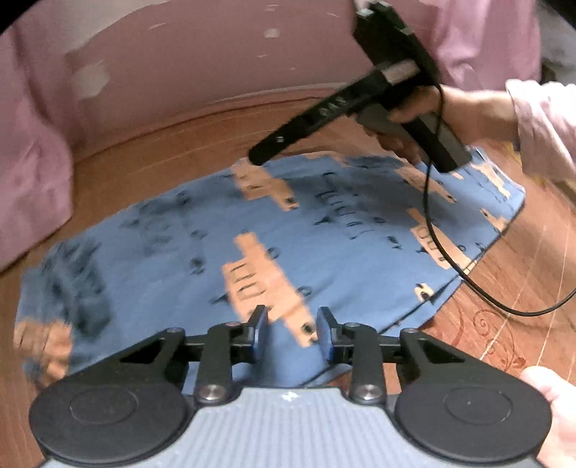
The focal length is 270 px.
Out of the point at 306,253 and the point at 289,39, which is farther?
the point at 289,39

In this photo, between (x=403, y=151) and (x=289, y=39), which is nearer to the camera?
(x=403, y=151)

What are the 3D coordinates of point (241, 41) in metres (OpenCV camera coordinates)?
(-0.097, -0.401, 0.399)

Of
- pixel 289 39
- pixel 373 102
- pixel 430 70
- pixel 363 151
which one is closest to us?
pixel 430 70

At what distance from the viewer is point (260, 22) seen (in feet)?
1.258

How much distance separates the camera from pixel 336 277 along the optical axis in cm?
21.2

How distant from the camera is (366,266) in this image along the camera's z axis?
0.727ft

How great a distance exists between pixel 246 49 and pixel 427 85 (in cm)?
39.2

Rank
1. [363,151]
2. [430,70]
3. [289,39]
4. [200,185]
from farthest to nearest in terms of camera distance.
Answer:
[289,39]
[363,151]
[200,185]
[430,70]

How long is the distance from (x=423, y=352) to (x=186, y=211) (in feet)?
0.741

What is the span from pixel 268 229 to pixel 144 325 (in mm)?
134

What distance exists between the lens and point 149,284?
181mm

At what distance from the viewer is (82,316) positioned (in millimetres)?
134

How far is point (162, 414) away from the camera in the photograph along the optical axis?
0.046 m

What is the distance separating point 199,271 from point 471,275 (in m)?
0.258

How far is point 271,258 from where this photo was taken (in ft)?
0.717

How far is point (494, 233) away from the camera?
270 mm

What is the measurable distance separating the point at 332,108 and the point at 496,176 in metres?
0.393

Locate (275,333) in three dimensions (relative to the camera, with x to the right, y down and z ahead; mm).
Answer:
(-11, 59, 176)

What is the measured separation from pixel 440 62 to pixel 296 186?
626 millimetres

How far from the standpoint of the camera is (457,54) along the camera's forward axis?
18.76 inches

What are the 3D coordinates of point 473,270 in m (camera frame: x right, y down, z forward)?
(0.192, 0.024, 0.232)

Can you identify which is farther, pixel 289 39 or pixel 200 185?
pixel 289 39
